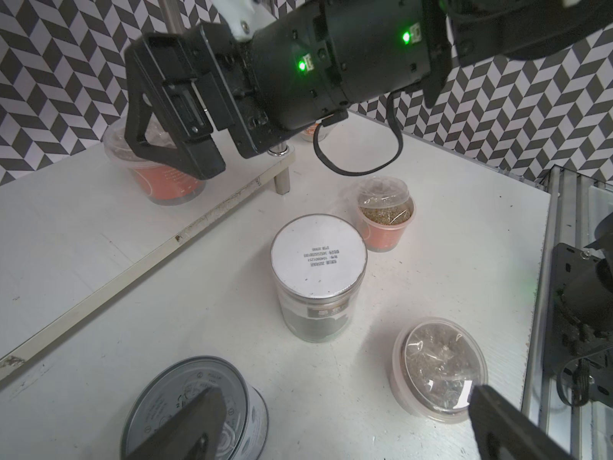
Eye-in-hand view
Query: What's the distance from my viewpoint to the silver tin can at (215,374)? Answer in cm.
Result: 18.1 centimetres
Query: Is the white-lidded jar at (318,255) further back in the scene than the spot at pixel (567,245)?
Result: No
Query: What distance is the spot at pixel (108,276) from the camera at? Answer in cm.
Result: 24.6 centimetres
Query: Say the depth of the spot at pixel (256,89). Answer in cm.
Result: 17.5 centimetres
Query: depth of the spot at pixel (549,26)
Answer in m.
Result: 0.106 metres
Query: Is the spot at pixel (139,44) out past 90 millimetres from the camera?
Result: Yes
